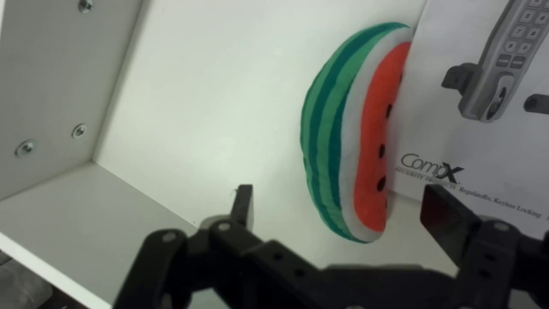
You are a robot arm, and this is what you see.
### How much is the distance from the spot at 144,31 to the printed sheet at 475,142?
22.8 cm.

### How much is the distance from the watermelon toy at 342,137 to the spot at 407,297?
8.3 cm.

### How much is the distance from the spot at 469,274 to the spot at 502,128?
13.6 cm.

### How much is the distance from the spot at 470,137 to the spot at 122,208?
25.2 cm.

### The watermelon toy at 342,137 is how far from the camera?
15.3 cm.

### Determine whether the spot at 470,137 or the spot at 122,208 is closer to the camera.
The spot at 470,137.

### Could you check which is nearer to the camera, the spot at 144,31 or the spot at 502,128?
The spot at 502,128.

